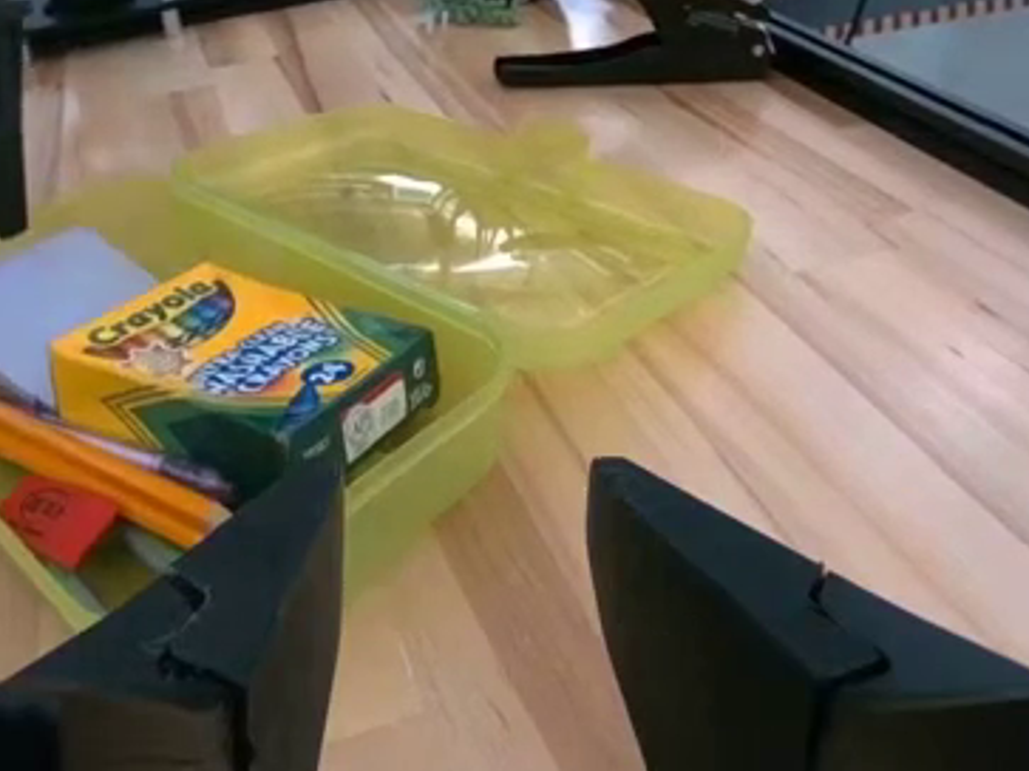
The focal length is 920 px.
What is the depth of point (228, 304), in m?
0.307
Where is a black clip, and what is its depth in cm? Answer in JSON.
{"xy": [710, 43], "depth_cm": 47.3}
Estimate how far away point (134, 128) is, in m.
0.521
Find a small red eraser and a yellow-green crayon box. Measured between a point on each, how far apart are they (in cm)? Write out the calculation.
Small red eraser: at (60, 514), depth ≈ 26.1 cm
Yellow-green crayon box: at (231, 372), depth ≈ 27.3 cm
Difference in the image plane ≈ 6.1 cm
Depth difference = 27.3 - 26.1 = 1.2 cm
Total distance = sqrt(difference in the image plane^2 + depth difference^2) = sqrt(6.1^2 + 1.2^2) = 6.2 cm
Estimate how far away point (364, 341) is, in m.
0.281
